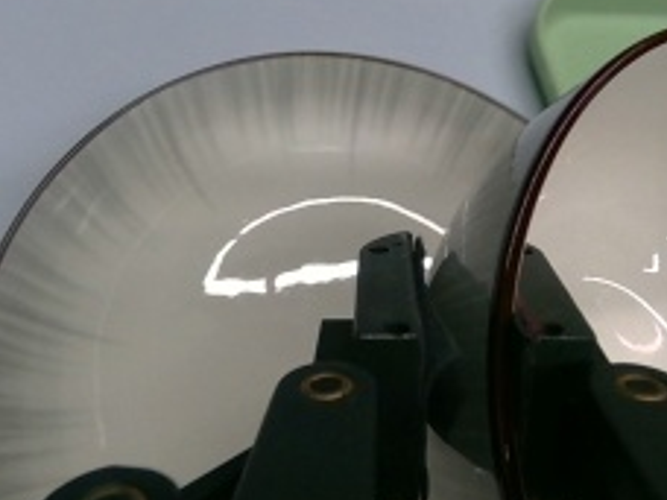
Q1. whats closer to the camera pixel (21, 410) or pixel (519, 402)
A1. pixel (519, 402)

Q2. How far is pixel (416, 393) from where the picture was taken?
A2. 3.1 inches

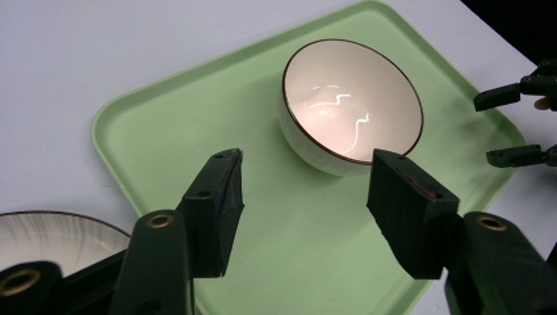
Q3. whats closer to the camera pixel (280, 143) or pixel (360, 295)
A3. pixel (360, 295)

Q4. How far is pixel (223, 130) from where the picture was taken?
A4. 9.8 inches

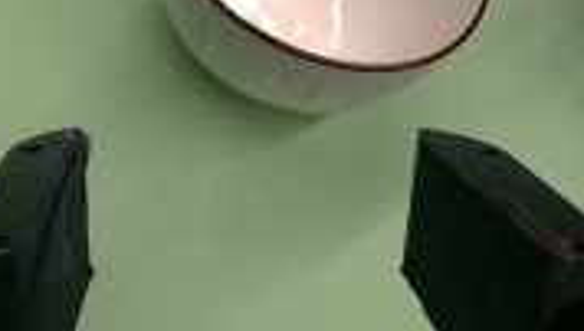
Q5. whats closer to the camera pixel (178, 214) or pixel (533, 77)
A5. pixel (178, 214)

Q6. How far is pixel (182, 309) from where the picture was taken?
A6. 9.2 inches

